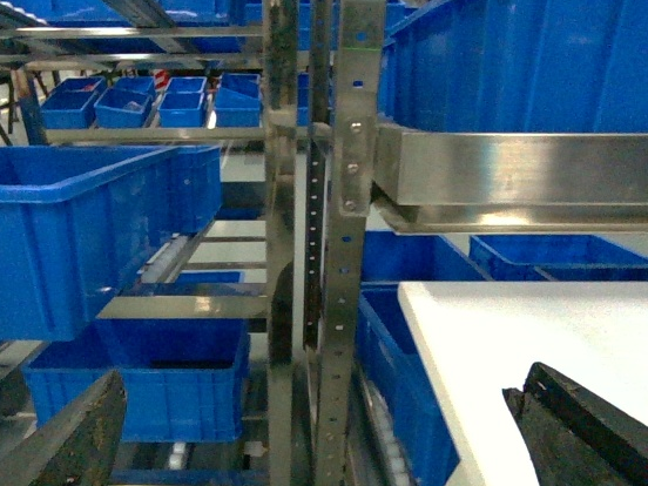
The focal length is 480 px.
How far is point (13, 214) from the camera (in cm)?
45.4
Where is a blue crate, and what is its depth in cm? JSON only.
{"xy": [193, 407], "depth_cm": 93.5}
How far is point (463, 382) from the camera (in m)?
0.430
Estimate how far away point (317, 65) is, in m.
1.101
